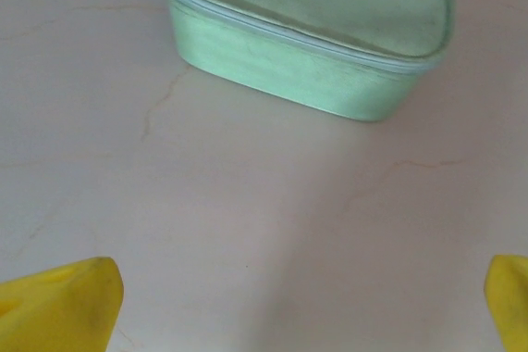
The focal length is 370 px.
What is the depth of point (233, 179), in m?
0.299
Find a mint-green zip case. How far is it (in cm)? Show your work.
Position in the image: (315, 10)
Opposite edges: (172, 19), (452, 19)
Size in the image = 452 - 172 = 280 px
Real size ~ 22.2 cm
Depth = focal length * real size / size in the image = 370 * 22.2 / 280 = 29.3 cm
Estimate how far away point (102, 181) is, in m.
0.281
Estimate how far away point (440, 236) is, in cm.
30.8
